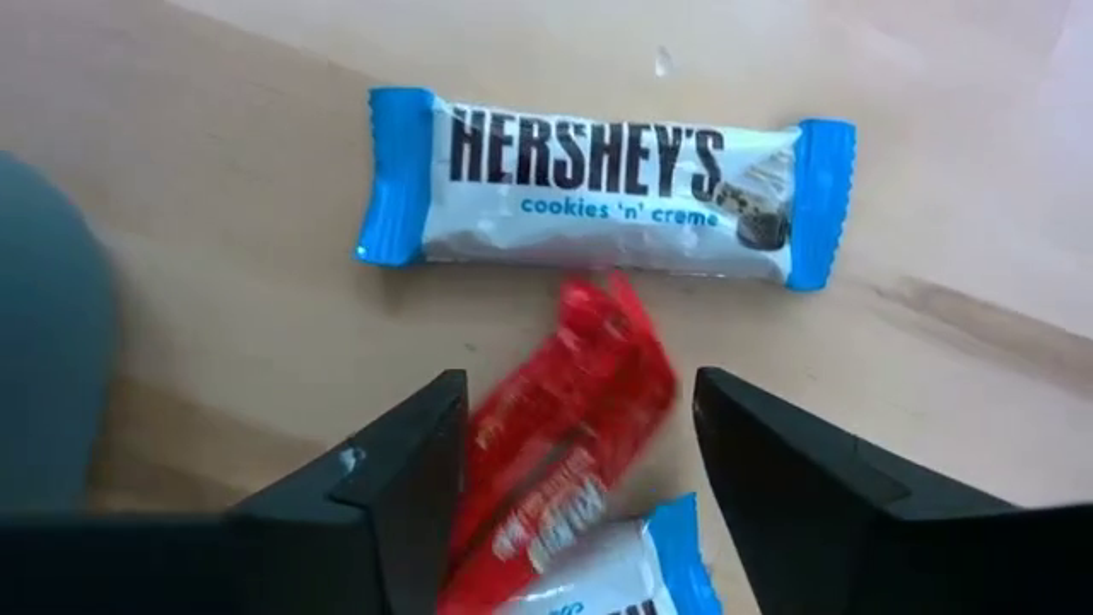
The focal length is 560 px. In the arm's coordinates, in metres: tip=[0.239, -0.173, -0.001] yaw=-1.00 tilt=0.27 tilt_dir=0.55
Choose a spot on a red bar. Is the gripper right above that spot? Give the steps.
Red bar: at (564, 426)
Going straight down, the gripper lands at: (597, 397)
Error right in the picture ≈ -0.006 m
Error up in the picture ≈ -0.004 m
Picture right, in the arm's axes = (cos(yaw), sin(yaw)) = (cos(-1.00), sin(-1.00)) = (0.540, -0.841)
Picture up, in the arm's axes = (-sin(yaw), cos(yaw)) = (0.841, 0.540)
Move = error right · picture right + error up · picture up = -0.006 · (0.540, -0.841) + (-0.004) · (0.841, 0.540) = (-0.007, 0.003) m
Goal = tip + move = (0.239, -0.173) + (-0.007, 0.003) = (0.232, -0.170) m
Length of the move = √((-0.007)² + 0.003²) = 0.008 m
Lined up (within 0.02 m)? 0.008 < 0.02, so yes
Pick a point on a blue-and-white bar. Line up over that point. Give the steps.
Blue-and-white bar: at (602, 180)
Going straight down, the gripper lands at: (597, 397)
Error right in the picture ≈ 0.000 m
Error up in the picture ≈ 0.041 m
Picture right, in the arm's axes = (cos(yaw), sin(yaw)) = (cos(-1.00), sin(-1.00)) = (0.540, -0.841)
Picture up, in the arm's axes = (-sin(yaw), cos(yaw)) = (0.841, 0.540)
Move = error right · picture right + error up · picture up = 0.000 · (0.540, -0.841) + 0.041 · (0.841, 0.540) = (0.034, 0.022) m
Goal = tip + move = (0.239, -0.173) + (0.034, 0.022) = (0.273, -0.151) m
Length of the move = √(0.034² + 0.022²) = 0.040 m
Already lined up (within 0.02 m)? 0.040 ≥ 0.02, so no
